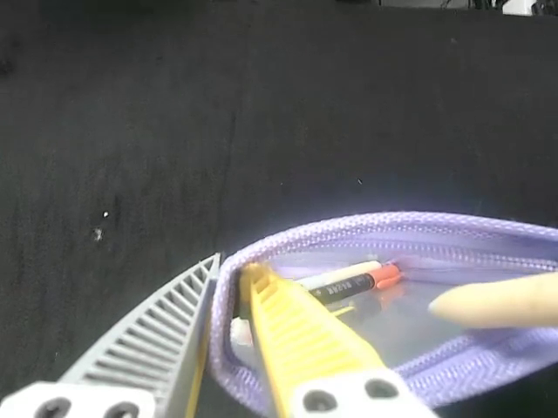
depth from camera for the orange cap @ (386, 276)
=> Looking through the camera, the orange cap @ (386, 276) is about 16.2 cm away.
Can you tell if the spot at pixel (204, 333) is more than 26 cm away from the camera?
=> no
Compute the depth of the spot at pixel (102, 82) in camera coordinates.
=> The depth of the spot at pixel (102, 82) is 33.4 cm.
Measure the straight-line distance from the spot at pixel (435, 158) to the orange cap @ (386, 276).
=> The straight-line distance between the spot at pixel (435, 158) and the orange cap @ (386, 276) is 17.1 cm.
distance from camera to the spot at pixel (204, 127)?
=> The spot at pixel (204, 127) sits 31.6 cm from the camera.
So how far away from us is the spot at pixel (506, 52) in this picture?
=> The distance between the lens and the spot at pixel (506, 52) is 32.0 cm.
